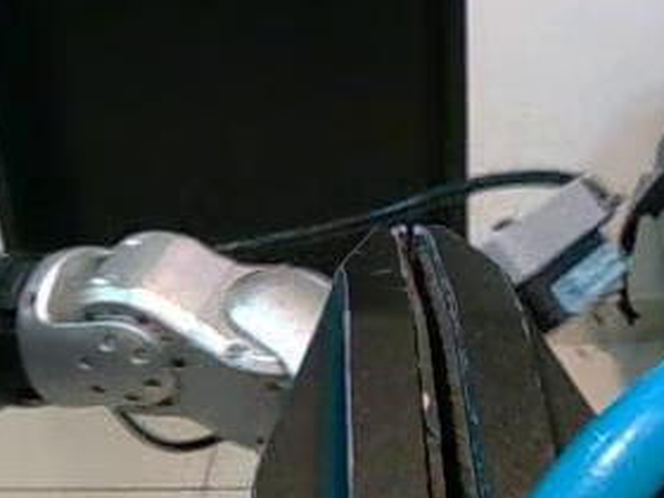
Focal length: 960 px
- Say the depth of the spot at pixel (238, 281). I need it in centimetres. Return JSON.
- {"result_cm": 35.0}
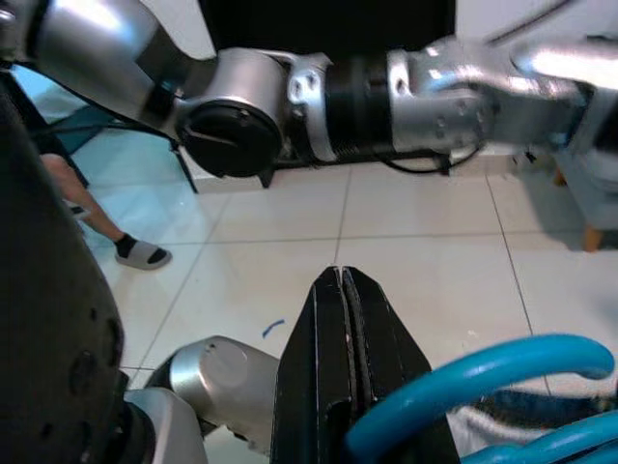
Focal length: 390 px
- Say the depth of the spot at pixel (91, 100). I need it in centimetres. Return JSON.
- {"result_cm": 24.3}
